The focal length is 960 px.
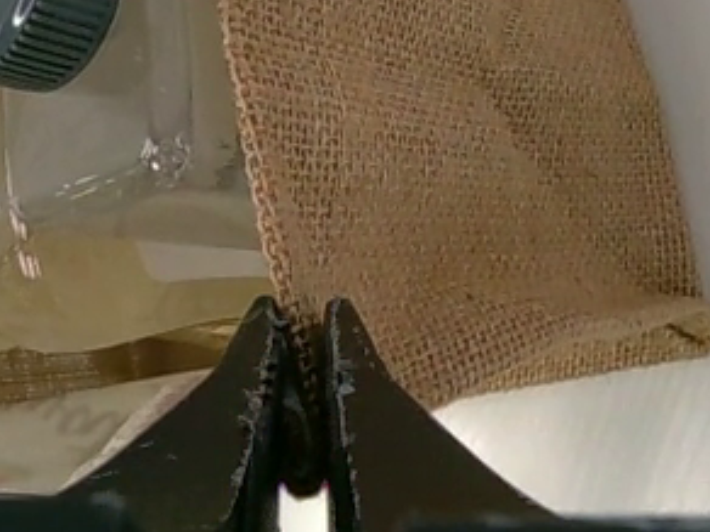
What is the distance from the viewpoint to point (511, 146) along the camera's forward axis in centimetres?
19.3

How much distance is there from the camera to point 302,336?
0.429 feet

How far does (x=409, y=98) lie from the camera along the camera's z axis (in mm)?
165

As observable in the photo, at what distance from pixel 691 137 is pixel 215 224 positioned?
150 mm

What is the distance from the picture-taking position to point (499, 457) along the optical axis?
280 millimetres

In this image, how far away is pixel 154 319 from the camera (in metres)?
0.20

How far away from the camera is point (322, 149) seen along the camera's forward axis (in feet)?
0.47

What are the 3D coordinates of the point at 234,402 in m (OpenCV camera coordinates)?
(-0.013, 0.014, 0.101)

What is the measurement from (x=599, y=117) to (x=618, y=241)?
1.17 inches

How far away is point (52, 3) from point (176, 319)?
86mm

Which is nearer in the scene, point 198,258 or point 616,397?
point 198,258

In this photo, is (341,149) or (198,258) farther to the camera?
(198,258)

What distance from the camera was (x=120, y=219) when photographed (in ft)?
0.48

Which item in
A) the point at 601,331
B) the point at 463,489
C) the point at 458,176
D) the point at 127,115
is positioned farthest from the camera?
the point at 601,331

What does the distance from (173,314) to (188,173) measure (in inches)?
2.72

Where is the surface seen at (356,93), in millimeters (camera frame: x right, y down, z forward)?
(0, -28, 153)

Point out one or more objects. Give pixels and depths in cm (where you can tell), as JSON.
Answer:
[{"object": "canvas bag", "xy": [455, 154], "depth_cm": 17.3}, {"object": "grey-capped clear bottle", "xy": [100, 81]}]

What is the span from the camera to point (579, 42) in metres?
0.23
